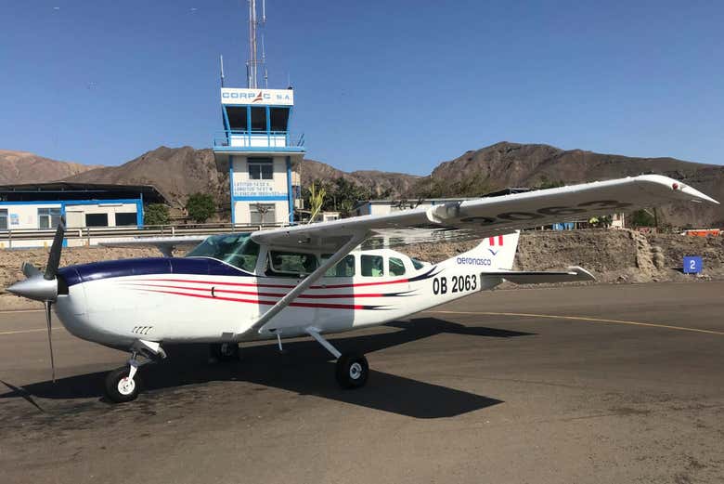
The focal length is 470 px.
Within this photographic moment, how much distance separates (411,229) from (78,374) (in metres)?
5.71

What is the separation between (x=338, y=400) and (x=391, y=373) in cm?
147

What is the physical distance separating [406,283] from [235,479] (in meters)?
5.13

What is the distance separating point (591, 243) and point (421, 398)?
21.1m

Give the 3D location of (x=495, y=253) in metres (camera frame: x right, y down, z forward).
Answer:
(2.88, 0.24, 10.20)

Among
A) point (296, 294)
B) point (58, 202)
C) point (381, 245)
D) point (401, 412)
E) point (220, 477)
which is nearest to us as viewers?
point (220, 477)

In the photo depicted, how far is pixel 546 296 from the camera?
1680cm

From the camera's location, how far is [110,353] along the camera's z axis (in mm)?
8992

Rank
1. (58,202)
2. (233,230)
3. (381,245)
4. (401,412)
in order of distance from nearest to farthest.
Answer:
(401,412)
(381,245)
(233,230)
(58,202)

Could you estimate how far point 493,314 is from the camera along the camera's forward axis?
13156 millimetres

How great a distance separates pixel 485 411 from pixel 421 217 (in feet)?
7.67

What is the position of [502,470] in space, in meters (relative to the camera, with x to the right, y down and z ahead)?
(1.18, 1.92, 3.96)

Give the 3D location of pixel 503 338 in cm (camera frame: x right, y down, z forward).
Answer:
(294, 200, 978)

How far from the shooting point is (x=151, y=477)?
12.9 ft

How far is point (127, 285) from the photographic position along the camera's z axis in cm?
562

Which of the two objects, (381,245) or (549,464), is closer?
(549,464)

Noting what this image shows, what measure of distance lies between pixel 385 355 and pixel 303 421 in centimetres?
348

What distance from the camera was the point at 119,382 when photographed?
584 cm

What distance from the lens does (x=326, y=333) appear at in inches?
293

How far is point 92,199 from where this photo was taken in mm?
33656

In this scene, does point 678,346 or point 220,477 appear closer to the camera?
point 220,477

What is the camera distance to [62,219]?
518 cm

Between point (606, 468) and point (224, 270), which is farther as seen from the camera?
point (224, 270)
